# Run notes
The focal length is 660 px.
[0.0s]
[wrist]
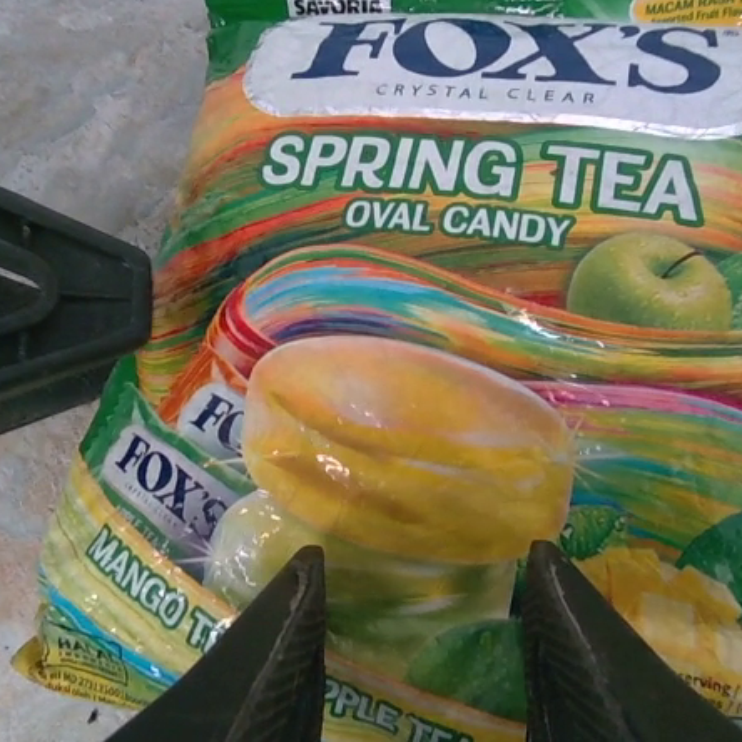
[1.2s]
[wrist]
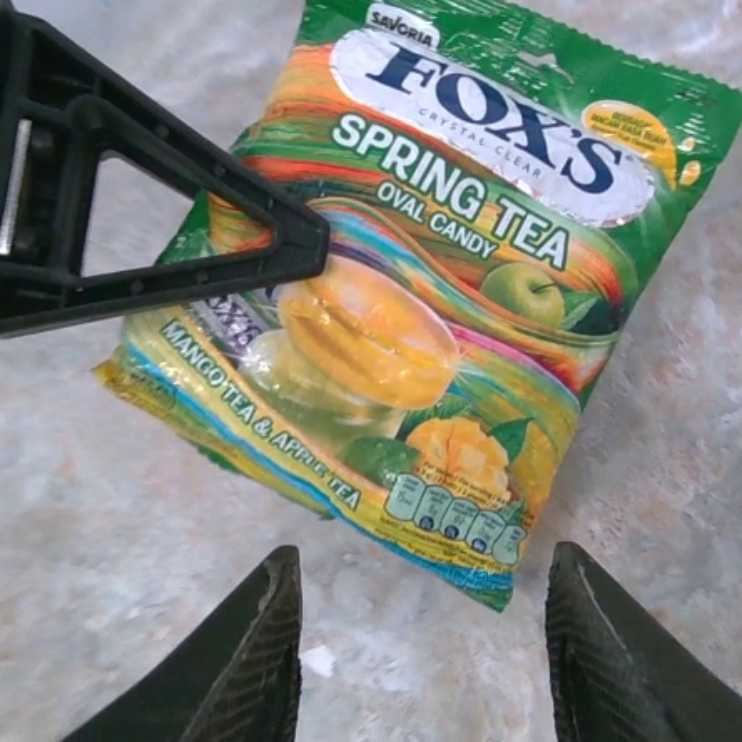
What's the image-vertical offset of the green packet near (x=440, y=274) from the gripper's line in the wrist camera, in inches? up by 0.5 inches
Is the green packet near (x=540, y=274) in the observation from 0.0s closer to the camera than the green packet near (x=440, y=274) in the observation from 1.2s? yes
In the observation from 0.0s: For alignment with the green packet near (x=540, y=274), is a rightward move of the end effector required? yes
